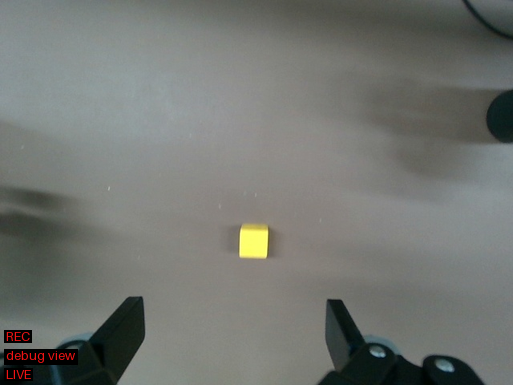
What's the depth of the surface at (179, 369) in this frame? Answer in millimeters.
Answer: 636
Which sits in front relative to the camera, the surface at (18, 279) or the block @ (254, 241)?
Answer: block @ (254, 241)
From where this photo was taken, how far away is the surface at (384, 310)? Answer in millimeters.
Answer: 602
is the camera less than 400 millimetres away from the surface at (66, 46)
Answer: No
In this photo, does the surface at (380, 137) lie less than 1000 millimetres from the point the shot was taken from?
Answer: Yes
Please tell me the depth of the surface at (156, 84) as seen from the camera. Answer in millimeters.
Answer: 578
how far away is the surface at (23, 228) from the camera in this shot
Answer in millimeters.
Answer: 619
